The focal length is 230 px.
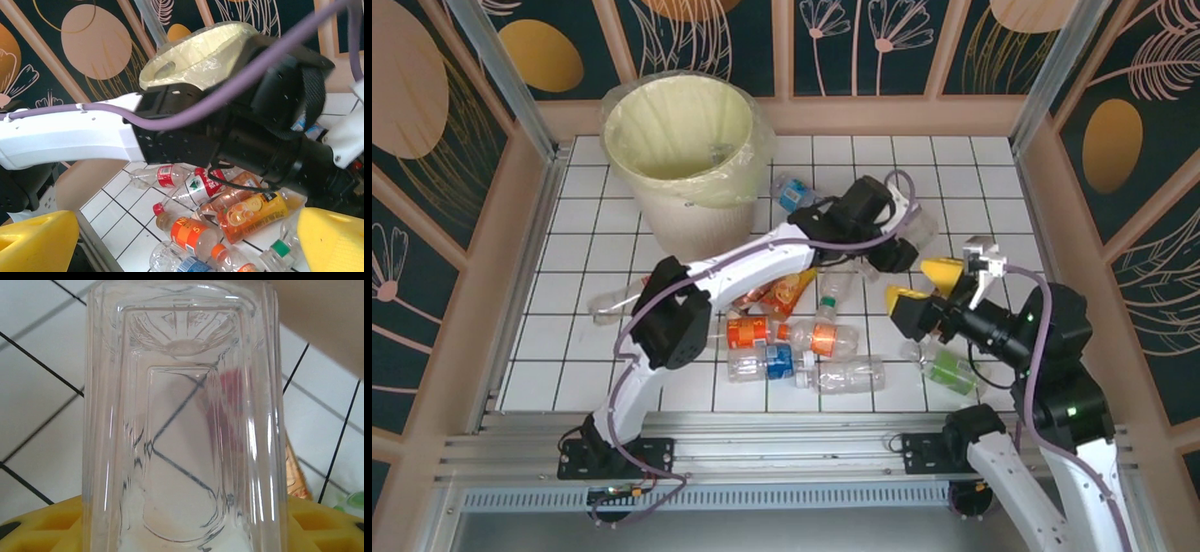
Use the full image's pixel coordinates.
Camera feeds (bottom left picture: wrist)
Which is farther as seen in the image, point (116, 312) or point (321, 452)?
point (321, 452)

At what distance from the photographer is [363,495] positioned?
271 millimetres

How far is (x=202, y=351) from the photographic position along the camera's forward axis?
9.3cm

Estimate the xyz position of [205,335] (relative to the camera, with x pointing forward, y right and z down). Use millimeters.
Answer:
(83, 9, -30)

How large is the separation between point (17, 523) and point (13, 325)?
283 millimetres

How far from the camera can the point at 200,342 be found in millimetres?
88

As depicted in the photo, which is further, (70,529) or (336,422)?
(336,422)

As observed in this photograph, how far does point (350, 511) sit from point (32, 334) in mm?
428

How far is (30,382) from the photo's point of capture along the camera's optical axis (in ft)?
0.791

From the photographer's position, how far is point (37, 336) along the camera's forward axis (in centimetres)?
26.2

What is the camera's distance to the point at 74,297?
29.5cm

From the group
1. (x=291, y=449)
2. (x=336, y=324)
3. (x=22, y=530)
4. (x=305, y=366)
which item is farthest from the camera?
(x=336, y=324)

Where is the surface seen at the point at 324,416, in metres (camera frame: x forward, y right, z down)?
(0.315, 0.203, -0.001)

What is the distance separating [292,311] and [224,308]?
1.350ft

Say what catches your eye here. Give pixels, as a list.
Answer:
- clear plastic bottle [182,410]

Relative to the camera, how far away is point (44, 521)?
6.9 cm

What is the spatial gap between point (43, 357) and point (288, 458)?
0.281 meters

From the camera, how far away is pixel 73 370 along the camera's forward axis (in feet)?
0.842
